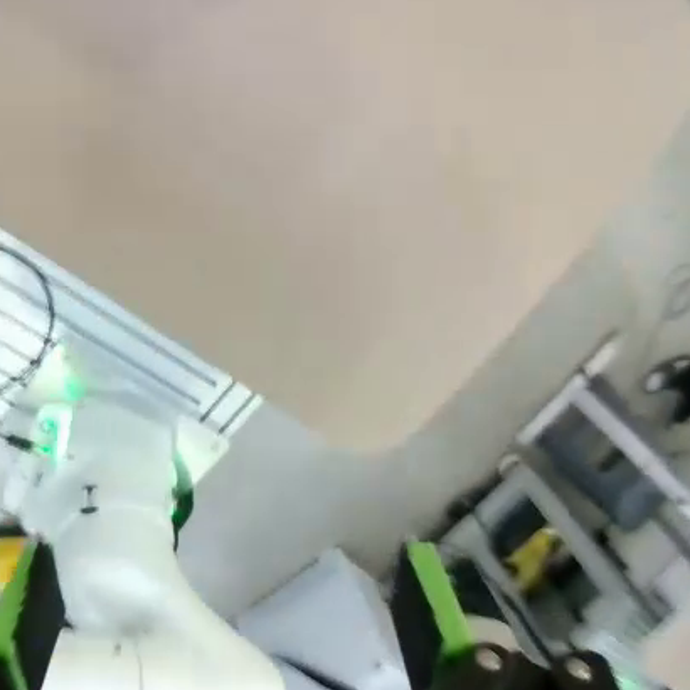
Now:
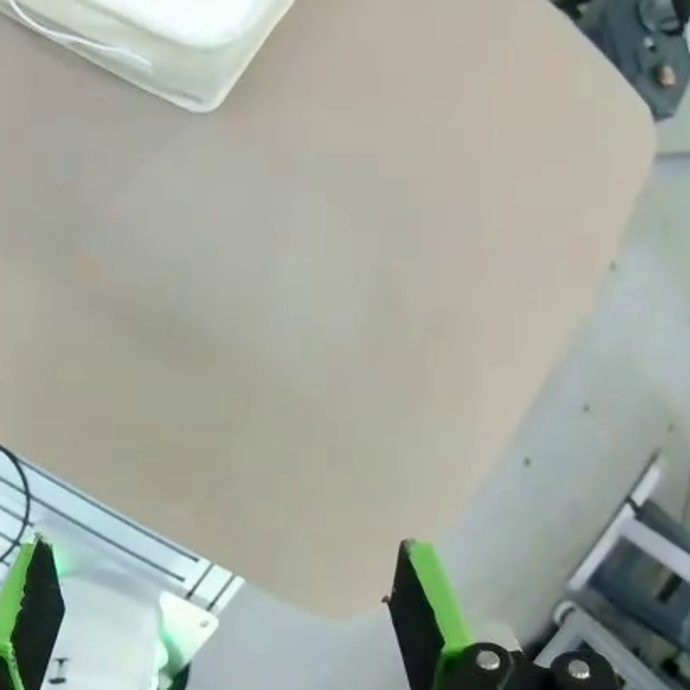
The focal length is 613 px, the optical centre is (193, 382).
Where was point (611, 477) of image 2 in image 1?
[568, 344]
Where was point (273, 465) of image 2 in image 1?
[327, 300]
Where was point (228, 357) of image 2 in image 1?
[300, 191]
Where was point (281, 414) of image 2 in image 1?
[342, 252]
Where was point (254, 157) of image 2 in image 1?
[353, 0]
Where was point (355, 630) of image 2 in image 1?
[313, 456]
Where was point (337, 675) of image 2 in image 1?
[291, 499]
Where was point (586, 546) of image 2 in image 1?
[536, 405]
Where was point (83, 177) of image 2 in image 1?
out of view
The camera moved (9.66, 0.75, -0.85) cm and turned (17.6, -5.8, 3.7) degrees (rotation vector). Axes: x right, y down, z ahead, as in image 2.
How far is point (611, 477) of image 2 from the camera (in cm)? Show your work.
Same point in image 1: (568, 344)
Lens distortion: too large to triangulate
Depth ≈ 156.6 cm
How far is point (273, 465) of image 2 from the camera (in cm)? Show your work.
Same point in image 1: (327, 300)
Lens distortion: small
With the camera's turn undone = (327, 300) rotated by (-17.6, 5.8, -3.7) degrees = (395, 479)
Shift in x = 395 − 273 = 122 px
Pixels from centre = 395 − 193 = 202 px
Depth = (focal length × move right − pixels from centre × move ahead) / shift = (613 × 9.66 − 202 × (-0.85)) / 122 = (5921.58 − (-171.7)) / 122 = 6093.28 / 122 = 49.9 cm
